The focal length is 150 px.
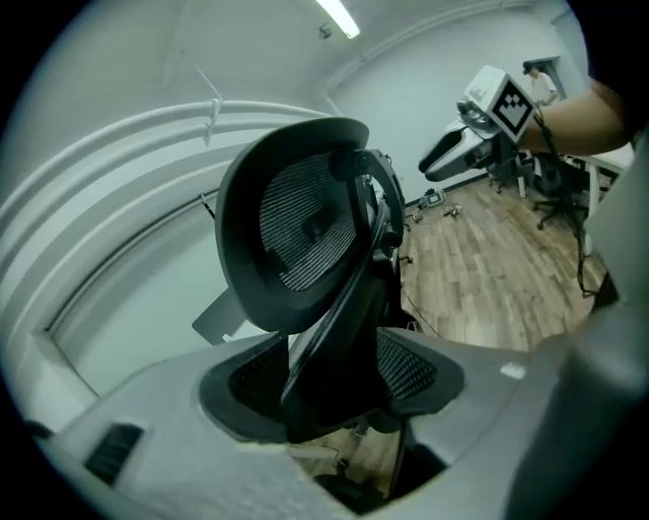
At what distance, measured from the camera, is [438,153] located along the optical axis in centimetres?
19.3

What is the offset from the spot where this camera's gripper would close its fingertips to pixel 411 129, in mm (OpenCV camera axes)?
(1394, -2162, 1744)

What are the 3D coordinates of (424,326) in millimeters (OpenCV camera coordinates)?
(715, 487, 938)

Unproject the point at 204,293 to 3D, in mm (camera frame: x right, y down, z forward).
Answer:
(-930, 263, 990)

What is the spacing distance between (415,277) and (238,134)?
2.15 m

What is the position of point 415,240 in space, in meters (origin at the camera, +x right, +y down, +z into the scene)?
(1.165, -0.242, 1.805)

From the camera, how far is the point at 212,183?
40.73 inches

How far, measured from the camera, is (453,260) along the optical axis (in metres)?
1.20

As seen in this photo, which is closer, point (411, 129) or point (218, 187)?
point (218, 187)

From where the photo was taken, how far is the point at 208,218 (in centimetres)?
109.7

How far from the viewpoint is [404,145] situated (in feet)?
6.77

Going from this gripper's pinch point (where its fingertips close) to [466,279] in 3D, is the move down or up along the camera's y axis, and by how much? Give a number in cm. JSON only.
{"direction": "down", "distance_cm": 11.6}

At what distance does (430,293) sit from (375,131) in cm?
265.3

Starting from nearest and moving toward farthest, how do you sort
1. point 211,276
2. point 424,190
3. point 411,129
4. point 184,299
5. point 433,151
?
point 433,151, point 184,299, point 211,276, point 411,129, point 424,190

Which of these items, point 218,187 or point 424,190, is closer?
point 218,187

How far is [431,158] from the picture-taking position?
0.682ft

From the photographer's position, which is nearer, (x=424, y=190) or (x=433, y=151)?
(x=433, y=151)

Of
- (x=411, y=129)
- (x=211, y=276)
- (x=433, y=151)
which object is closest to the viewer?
(x=433, y=151)

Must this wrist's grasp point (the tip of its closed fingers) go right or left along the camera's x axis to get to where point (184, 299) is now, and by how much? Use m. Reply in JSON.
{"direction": "left", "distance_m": 1.040}

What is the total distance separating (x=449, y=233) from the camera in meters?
1.50

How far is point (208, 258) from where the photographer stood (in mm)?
1058

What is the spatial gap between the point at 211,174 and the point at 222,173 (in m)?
0.10

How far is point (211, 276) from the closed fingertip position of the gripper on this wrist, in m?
1.31

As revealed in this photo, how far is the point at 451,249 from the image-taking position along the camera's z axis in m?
1.31

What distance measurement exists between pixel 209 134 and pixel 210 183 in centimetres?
40.0

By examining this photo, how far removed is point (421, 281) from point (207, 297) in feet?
5.94

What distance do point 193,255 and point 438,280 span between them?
2.03 metres
